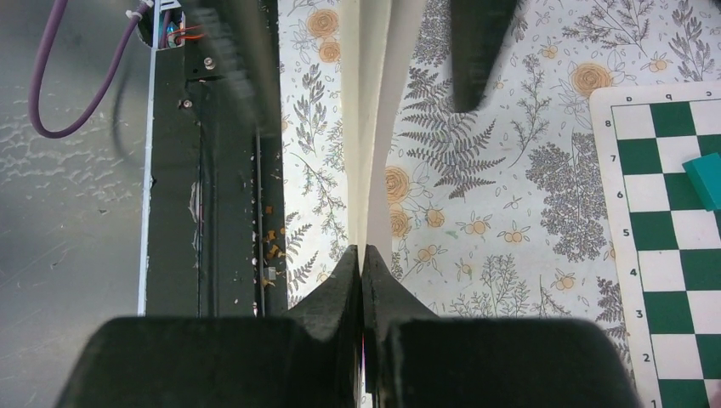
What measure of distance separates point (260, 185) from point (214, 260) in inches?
3.63

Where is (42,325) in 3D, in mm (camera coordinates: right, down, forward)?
(-343, 126, 388)

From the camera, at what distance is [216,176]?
405 millimetres

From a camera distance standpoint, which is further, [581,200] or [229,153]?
[229,153]

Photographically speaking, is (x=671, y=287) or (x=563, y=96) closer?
(x=671, y=287)

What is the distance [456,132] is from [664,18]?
0.836 ft

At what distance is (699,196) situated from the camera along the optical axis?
344mm

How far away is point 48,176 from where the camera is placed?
42.8 cm

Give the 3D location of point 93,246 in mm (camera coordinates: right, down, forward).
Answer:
(-299, 42, 402)

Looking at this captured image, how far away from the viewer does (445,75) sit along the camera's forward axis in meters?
0.402

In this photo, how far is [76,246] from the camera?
404 mm

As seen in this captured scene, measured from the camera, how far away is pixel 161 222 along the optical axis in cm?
39.8

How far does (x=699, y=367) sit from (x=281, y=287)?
384 mm

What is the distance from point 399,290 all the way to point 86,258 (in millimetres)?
439

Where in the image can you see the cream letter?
(374, 127)

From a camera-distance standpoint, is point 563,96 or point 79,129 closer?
point 563,96

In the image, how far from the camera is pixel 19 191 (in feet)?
1.404

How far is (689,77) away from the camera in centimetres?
37.1
